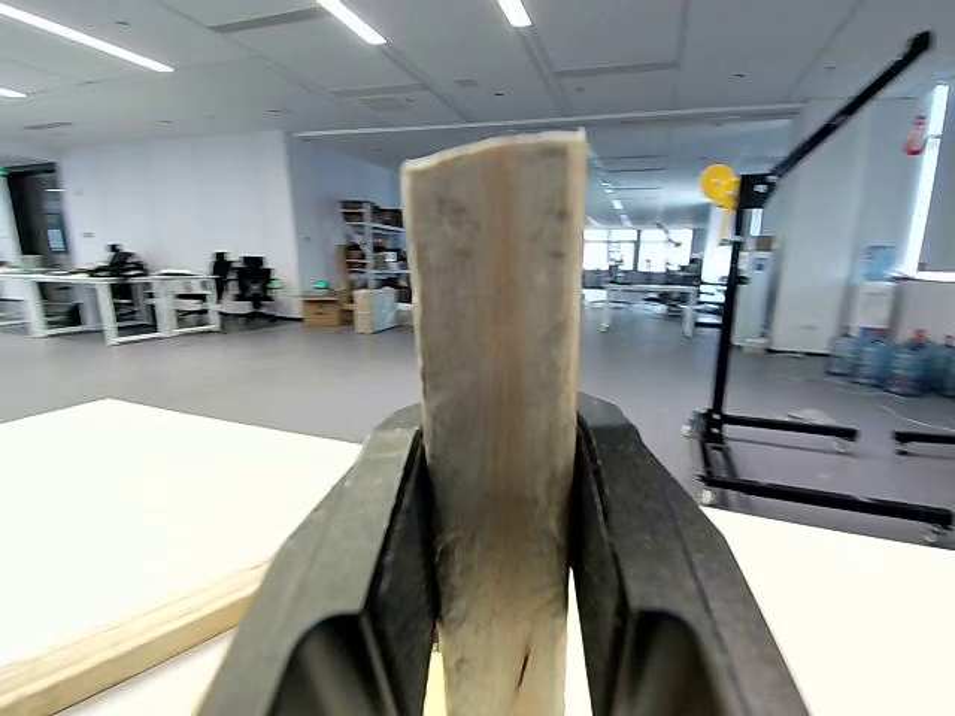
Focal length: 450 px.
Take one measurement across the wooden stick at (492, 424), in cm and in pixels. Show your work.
Physical size ≈ 2.3 cm
Edge pixels: (424, 424), (575, 424)
Size in pixels = 575 − 424 = 151 px
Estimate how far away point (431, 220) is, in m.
0.06
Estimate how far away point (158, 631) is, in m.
0.27
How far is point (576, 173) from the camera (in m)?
0.06
